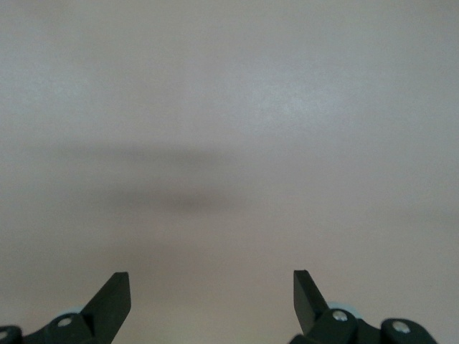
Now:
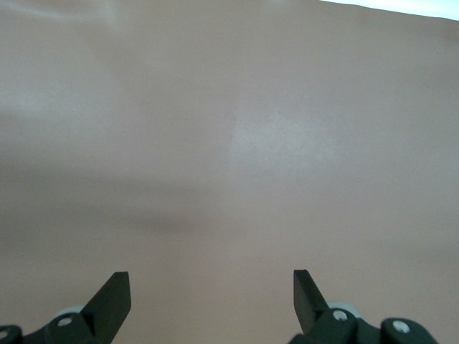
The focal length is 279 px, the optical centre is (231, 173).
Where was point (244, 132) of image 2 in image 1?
[196, 84]
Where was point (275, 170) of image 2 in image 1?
[235, 127]
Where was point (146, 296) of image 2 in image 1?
[108, 268]
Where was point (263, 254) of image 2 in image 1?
[227, 221]
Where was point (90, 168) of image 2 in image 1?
[31, 136]
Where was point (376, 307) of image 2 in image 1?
[354, 271]
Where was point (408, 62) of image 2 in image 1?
out of view
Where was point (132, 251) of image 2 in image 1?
[87, 222]
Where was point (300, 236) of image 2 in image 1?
[267, 200]
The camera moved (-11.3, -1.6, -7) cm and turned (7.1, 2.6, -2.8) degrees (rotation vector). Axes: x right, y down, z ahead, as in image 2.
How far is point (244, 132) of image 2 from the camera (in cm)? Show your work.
Same point in image 1: (196, 84)
Lens distortion: small
Corrected for the turn = (196, 84) rotated by (-7.1, -2.6, 2.8) degrees = (188, 119)
Shift in x = 188 − 244 = -56 px
Pixels from centre = 188 − 231 = -43 px
Depth = (focal length × move right − pixels from centre × move ahead) ÷ shift = (279 × (-11.3) − (-43) × (-7)) ÷ (-56) = (-3152.7 − 301) ÷ (-56) = -3453.7 ÷ (-56) = 61.7 cm
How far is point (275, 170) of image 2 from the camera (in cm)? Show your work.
Same point in image 1: (235, 127)
Lens distortion: small
Corrected for the turn = (235, 127) rotated by (-7.1, -2.6, 2.8) degrees = (224, 162)
Shift in x = 224 − 275 = -51 px
Pixels from centre = 224 − 231 = -7 px
Depth = (focal length × move right − pixels from centre × move ahead) ÷ shift = (279 × (-11.3) − (-7) × (-7)) ÷ (-51) = (-3152.7 − 49) ÷ (-51) = -3201.7 ÷ (-51) = 62.8 cm
